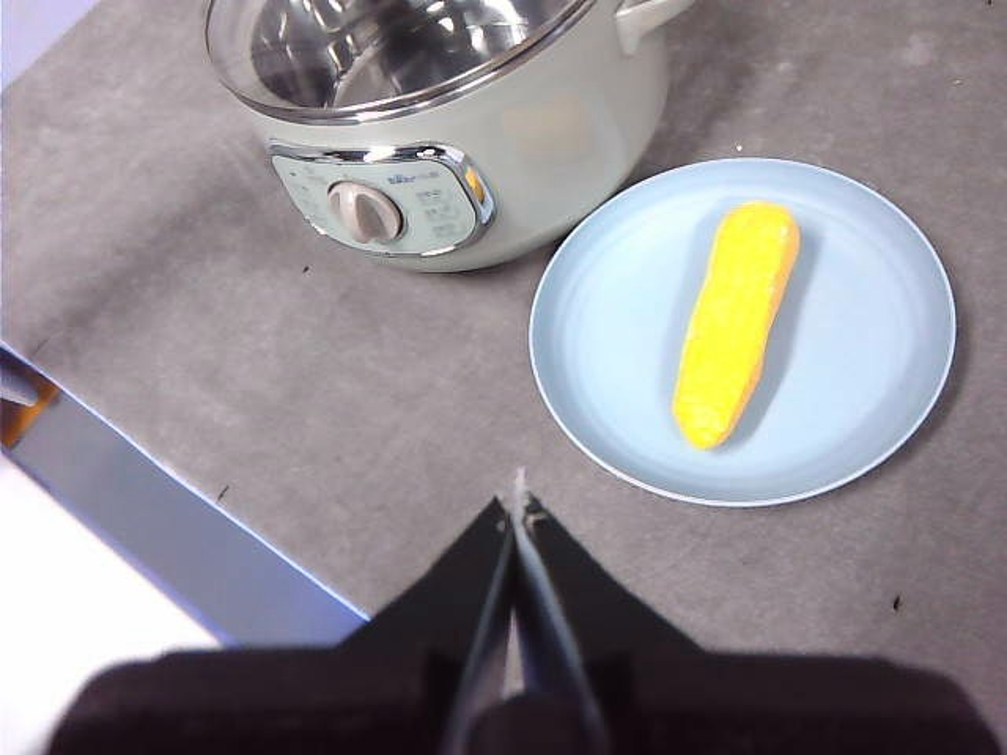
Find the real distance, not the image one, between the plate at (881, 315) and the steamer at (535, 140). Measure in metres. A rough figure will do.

Roughly 0.19 metres.

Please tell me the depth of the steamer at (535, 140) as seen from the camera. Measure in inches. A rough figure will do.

I'd estimate 14 inches.

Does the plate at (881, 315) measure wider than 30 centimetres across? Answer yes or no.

no

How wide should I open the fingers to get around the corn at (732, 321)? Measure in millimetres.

About 37 millimetres, judging by the image.

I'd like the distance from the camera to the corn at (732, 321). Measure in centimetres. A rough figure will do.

34 centimetres, roughly.

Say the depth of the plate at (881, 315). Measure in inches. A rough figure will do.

Around 14 inches.

